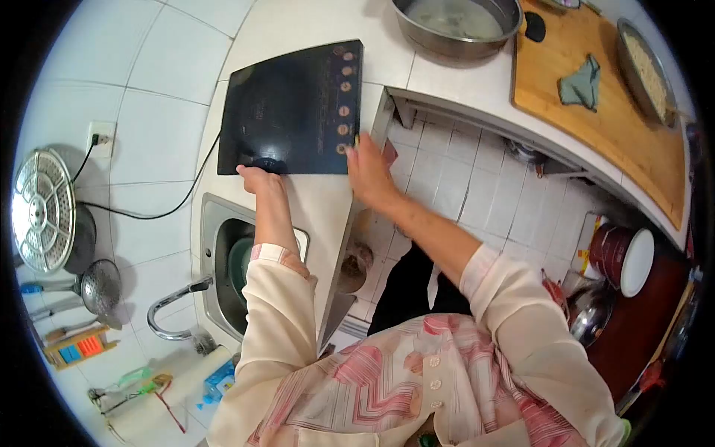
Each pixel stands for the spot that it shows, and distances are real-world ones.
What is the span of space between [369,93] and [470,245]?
0.359 metres

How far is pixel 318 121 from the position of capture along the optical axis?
0.394 m

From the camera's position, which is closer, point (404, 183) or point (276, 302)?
point (276, 302)

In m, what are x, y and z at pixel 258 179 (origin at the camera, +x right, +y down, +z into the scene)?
(-0.194, -0.064, 0.398)

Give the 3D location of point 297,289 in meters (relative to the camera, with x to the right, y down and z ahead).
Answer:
(-0.088, 0.104, 0.294)

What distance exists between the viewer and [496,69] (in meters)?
0.348

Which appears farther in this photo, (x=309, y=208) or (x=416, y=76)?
(x=309, y=208)

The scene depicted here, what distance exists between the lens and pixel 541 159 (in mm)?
908

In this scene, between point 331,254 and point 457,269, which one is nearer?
point 457,269

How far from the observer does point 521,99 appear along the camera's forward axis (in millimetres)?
320

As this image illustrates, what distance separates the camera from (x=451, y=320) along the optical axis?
289mm

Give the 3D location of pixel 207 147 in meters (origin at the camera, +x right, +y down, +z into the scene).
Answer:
(-0.499, -0.216, 0.598)

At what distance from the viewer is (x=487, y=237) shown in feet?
3.712

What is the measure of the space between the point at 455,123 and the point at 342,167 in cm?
93.5

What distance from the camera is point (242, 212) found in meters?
0.542

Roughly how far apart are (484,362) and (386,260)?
3.751 ft

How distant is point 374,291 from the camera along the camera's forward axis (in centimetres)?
133.2

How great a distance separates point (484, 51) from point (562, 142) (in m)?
0.271

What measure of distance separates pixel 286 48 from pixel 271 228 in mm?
491

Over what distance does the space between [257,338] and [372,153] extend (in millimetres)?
299

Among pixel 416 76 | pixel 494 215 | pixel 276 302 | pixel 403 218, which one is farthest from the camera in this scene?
pixel 494 215

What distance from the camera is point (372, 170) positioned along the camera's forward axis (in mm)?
332

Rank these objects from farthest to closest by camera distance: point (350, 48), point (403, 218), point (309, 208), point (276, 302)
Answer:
point (309, 208), point (350, 48), point (403, 218), point (276, 302)
